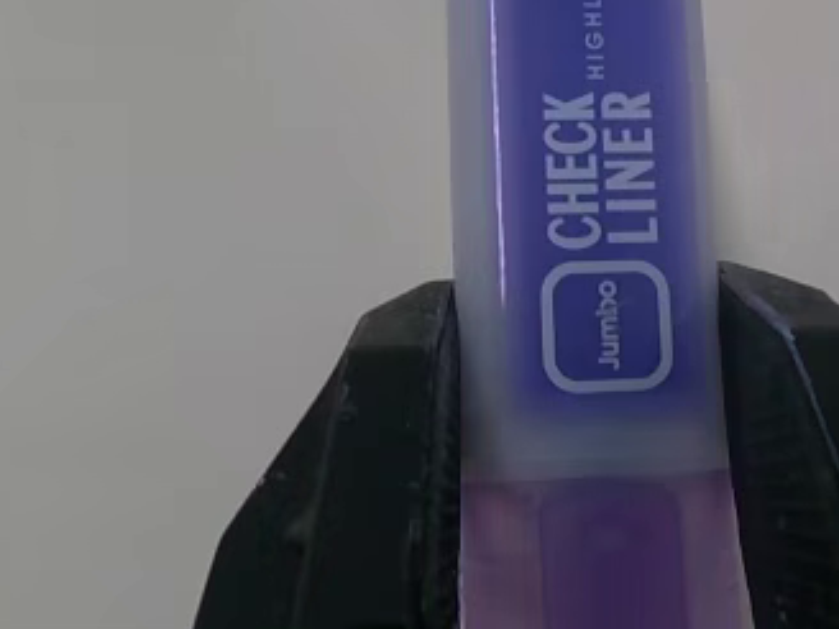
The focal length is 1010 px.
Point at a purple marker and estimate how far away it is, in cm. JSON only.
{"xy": [599, 561], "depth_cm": 8.7}
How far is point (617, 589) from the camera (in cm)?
8.7
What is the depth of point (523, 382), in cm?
8.7
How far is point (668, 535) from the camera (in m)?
0.09
